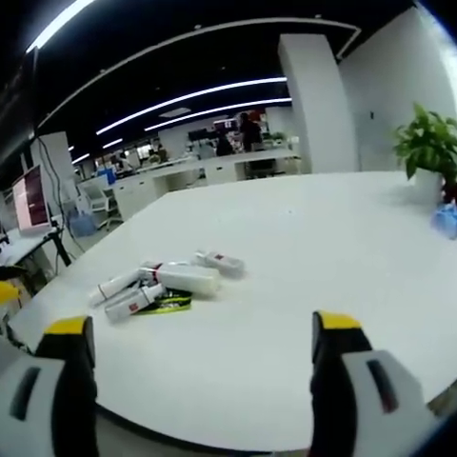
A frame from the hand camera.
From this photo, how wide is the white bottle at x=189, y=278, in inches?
approx. 2 inches
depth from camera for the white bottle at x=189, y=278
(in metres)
approx. 0.34 metres
